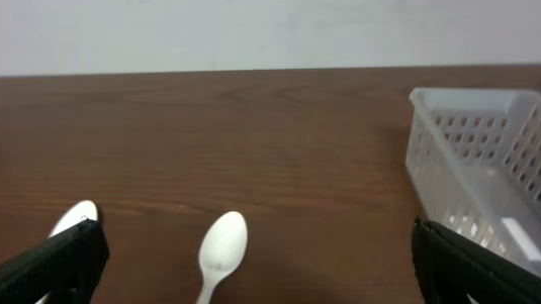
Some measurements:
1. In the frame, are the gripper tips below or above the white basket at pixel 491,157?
below
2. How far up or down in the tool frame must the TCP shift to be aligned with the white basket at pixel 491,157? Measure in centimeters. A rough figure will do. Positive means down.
12
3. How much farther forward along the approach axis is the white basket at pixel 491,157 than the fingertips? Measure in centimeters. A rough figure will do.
23
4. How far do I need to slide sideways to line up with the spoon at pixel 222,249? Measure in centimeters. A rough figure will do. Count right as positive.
-3
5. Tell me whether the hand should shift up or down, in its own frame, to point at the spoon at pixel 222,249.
down
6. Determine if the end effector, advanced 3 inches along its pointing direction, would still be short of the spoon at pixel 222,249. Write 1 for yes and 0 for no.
1
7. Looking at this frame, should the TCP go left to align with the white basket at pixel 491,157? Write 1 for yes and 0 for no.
0
